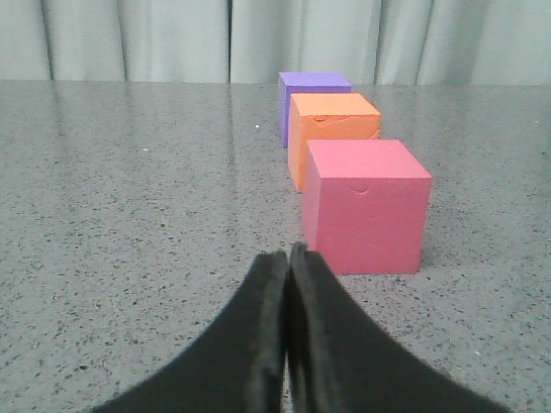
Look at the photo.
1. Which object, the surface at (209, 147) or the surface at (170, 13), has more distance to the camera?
My answer is the surface at (170, 13).
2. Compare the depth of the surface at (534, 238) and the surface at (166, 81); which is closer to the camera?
The surface at (534, 238) is closer.
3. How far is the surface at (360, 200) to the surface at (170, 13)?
Looks like 505 millimeters.
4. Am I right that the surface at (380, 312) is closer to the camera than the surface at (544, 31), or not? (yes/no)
Yes.
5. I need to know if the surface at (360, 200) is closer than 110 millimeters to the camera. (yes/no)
No.
